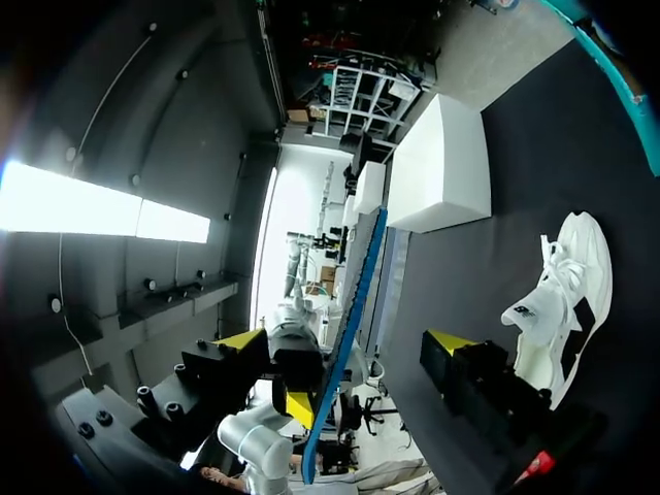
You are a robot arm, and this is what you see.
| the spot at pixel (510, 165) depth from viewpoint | 0.33 m |
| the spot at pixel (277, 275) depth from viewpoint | 4.58 m |
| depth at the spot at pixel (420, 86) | 2.31 m |
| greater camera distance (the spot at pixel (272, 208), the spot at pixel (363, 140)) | the spot at pixel (272, 208) |
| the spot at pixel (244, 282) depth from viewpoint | 4.52 m |
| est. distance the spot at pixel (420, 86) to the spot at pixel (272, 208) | 3.81 m |
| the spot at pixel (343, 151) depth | 4.33 m |
